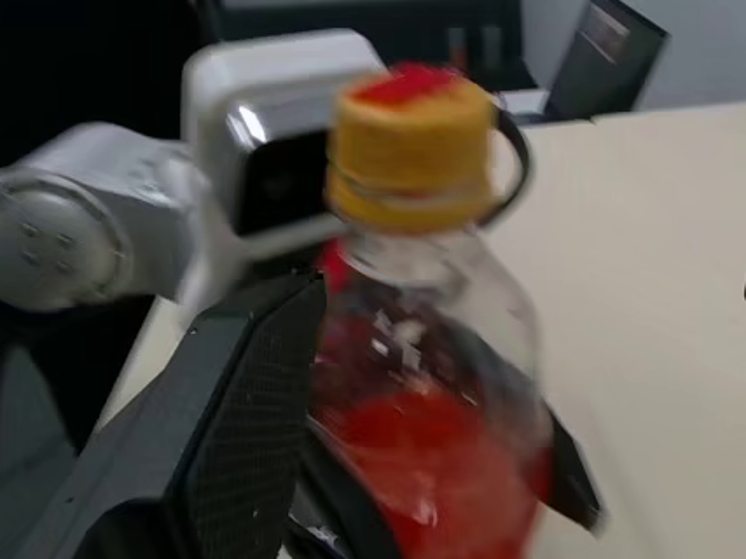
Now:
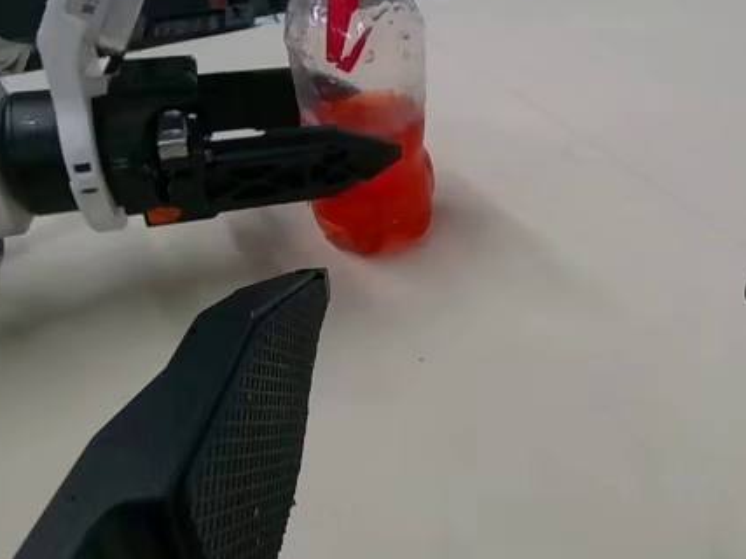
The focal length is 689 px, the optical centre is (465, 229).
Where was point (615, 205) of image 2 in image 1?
out of view
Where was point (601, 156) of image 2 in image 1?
out of view
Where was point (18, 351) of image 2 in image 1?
hidden
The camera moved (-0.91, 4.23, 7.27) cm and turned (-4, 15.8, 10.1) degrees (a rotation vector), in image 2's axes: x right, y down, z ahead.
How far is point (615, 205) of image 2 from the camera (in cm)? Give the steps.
Match in image 1: out of view, so can't triangulate
Depth by eye ≈ 34.9 cm
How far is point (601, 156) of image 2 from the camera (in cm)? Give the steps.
Match in image 1: out of view, so can't triangulate
Depth by eye ≈ 39.2 cm
